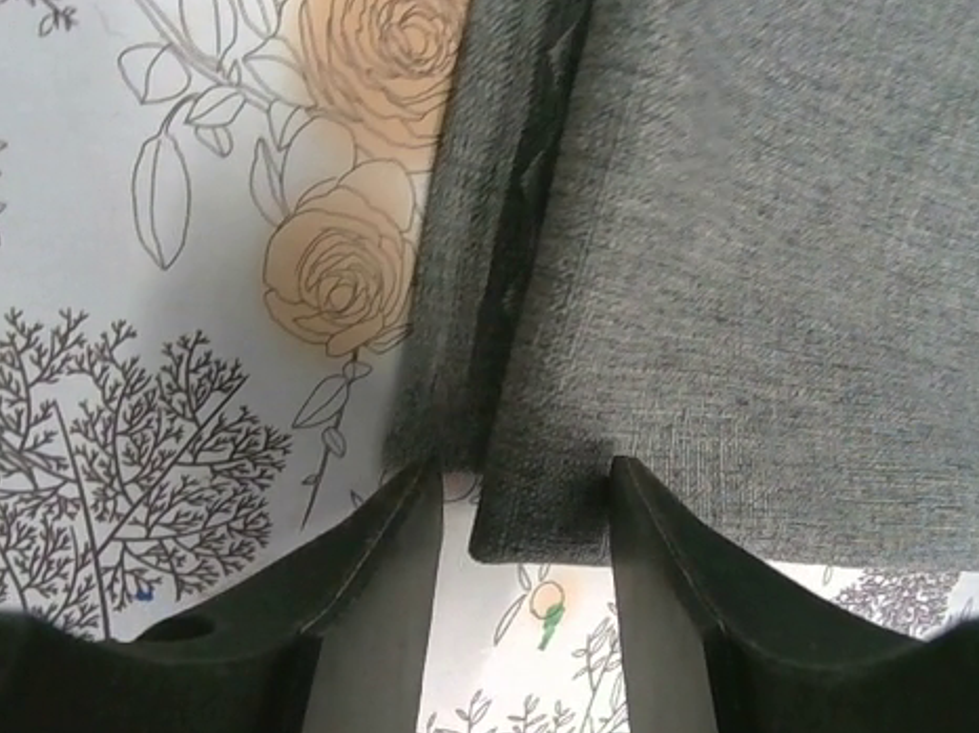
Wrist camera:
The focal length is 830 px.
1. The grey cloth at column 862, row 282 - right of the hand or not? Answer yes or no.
yes
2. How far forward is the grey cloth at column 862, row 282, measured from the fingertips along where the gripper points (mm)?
50 mm
